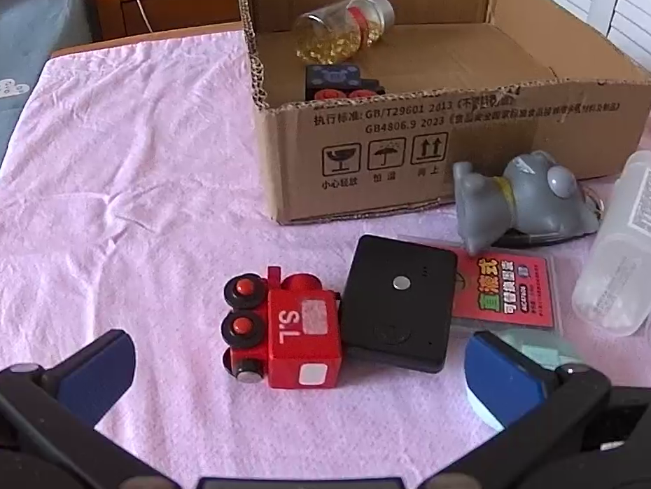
Operator: Counting the red toy train and the grey elephant toy, how many lie further right in the image than the grey elephant toy: one or none?
Robot: none
Operator: The cardboard box seen at column 486, row 71 would fall on which page of a book spread, left or right, if the image is printed as-is?
Robot: right
Operator: If a caption for this image read 'the red toy train is on the left, the grey elephant toy is on the right', would the caption contain an error?
Robot: no
Operator: Scanning sideways across the image, starting from which edge, left or right, would the cardboard box seen at column 486, row 71 turn up later?
Robot: left
